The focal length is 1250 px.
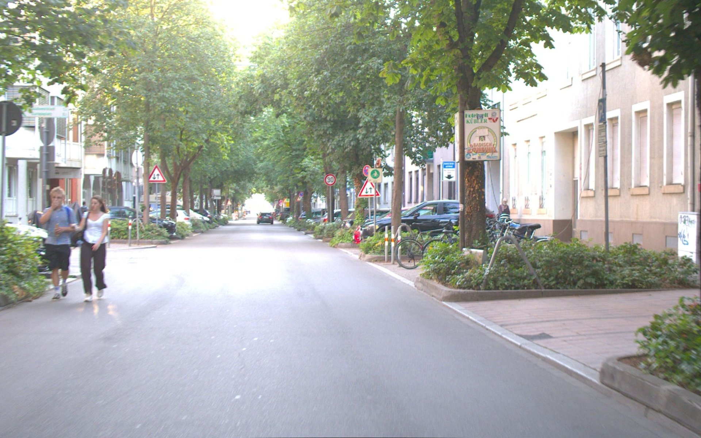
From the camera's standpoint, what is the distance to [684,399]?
8774mm

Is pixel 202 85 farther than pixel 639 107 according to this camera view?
Yes

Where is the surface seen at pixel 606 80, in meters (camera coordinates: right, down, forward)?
(7.37, -3.81, 35.63)

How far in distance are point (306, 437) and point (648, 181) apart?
81.8ft

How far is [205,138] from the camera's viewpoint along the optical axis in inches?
2299

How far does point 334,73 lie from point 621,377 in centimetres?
2235

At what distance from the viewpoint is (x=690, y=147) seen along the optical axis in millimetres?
28903

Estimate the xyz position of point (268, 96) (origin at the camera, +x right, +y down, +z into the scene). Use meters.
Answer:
(-2.97, -4.36, 46.66)

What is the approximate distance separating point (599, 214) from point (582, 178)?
430 cm

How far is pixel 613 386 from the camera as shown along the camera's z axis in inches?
406

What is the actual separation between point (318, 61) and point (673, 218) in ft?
32.1

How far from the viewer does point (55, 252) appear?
1980 centimetres

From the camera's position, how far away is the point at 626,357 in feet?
40.6

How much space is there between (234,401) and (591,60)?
96.5ft

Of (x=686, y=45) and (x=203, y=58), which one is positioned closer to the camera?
(x=686, y=45)

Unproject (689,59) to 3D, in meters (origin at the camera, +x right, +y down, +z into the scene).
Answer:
(2.63, -1.19, 9.65)

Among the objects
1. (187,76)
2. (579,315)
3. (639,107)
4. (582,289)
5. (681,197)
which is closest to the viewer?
(579,315)

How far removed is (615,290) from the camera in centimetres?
1987

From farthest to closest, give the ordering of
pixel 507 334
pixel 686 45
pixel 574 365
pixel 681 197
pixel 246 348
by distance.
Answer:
pixel 681 197
pixel 507 334
pixel 246 348
pixel 574 365
pixel 686 45

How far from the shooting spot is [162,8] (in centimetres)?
5050

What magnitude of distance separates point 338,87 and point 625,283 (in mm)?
14203

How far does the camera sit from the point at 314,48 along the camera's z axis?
3407 cm

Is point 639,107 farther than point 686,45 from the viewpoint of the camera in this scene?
Yes
